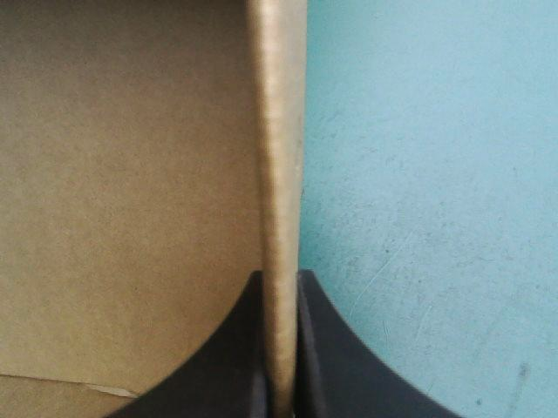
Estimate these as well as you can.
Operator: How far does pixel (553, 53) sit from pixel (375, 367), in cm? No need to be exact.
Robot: 38 centimeters.
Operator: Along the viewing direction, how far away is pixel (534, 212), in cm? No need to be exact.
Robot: 33 centimeters.
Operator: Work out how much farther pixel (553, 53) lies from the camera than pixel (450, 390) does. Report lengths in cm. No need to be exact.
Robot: 6 centimeters.
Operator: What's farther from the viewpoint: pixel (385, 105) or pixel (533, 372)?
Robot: Pixel (385, 105).
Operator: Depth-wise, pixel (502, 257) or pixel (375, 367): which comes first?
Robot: Pixel (375, 367).
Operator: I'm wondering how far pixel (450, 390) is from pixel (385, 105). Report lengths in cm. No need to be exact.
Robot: 22 centimeters.
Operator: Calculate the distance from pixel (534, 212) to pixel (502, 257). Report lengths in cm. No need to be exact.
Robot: 4 centimeters.
